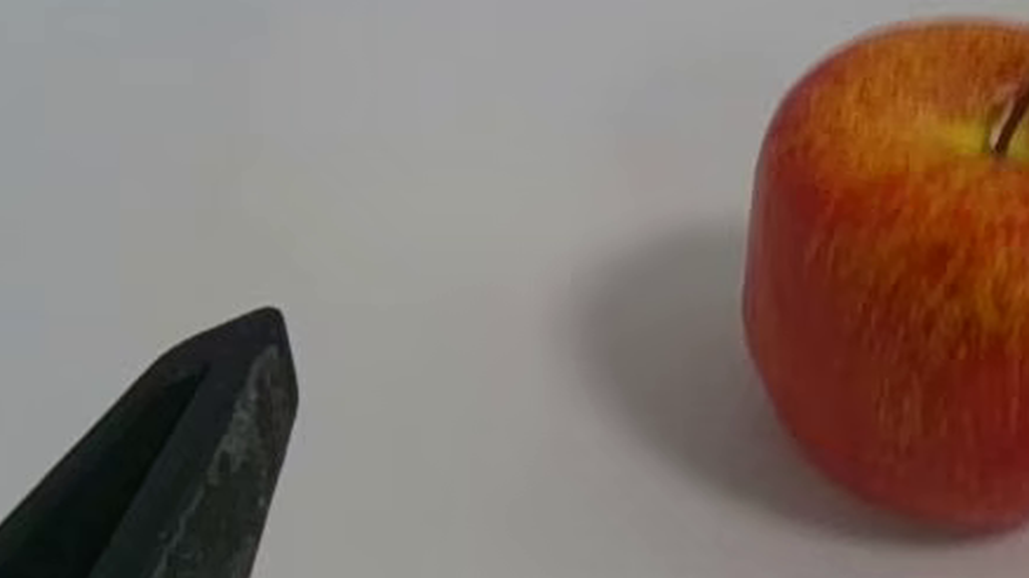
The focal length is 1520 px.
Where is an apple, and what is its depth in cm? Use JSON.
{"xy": [987, 264], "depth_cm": 21.1}
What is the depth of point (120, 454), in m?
0.101
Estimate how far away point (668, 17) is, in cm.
38.1
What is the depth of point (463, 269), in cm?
29.5
